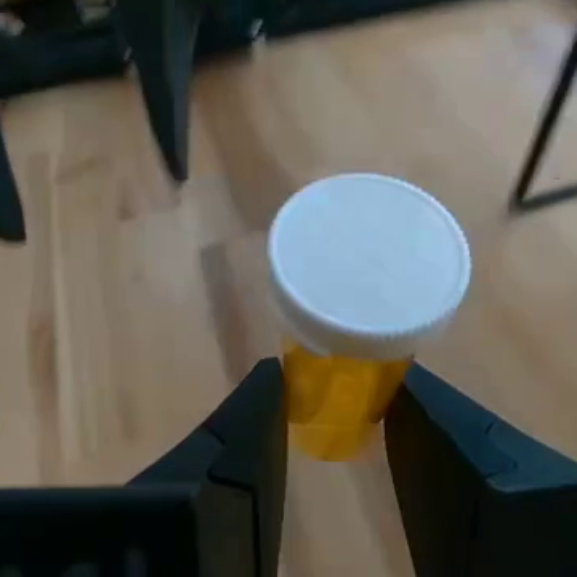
Would you mind estimating how wide the white cap @ (367, 250) is? 2.6 centimeters
Range to the white cap @ (367, 250)? 6.9 centimeters
